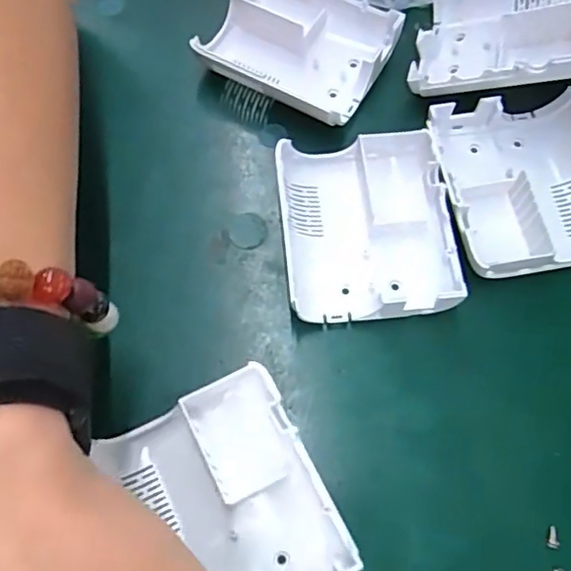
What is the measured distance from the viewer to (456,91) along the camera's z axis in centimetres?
26.7

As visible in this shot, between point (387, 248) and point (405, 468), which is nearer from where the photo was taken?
point (405, 468)

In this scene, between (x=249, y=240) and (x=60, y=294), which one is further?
(x=249, y=240)

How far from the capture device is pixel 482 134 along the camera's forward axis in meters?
0.271

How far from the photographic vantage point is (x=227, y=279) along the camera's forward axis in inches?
9.76

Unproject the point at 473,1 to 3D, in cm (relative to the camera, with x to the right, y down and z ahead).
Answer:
(9.1, -13.8, 28.4)

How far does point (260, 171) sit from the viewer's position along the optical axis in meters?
0.266

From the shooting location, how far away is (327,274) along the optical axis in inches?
9.58

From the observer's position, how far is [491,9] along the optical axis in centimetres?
28.1

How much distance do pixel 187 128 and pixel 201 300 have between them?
8.6cm

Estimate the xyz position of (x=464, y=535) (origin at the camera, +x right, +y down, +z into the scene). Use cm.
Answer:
(6.5, 9.1, 20.9)

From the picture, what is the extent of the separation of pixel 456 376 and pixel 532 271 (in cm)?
5.7

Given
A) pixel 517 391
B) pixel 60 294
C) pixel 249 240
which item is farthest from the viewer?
pixel 249 240

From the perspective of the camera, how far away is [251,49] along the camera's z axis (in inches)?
11.81

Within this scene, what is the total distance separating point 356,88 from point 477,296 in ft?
0.364

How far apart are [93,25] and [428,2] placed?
17.0 centimetres

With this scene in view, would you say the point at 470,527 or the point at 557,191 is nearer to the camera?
the point at 470,527

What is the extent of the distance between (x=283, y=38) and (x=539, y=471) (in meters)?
0.225

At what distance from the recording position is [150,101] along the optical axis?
0.281 meters

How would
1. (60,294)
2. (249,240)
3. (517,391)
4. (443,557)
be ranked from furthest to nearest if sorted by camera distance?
1. (249,240)
2. (517,391)
3. (443,557)
4. (60,294)

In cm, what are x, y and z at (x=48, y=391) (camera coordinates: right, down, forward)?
(-5.7, 2.6, 14.3)

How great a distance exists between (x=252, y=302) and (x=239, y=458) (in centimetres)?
6.4

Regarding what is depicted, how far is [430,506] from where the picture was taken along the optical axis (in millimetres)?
212
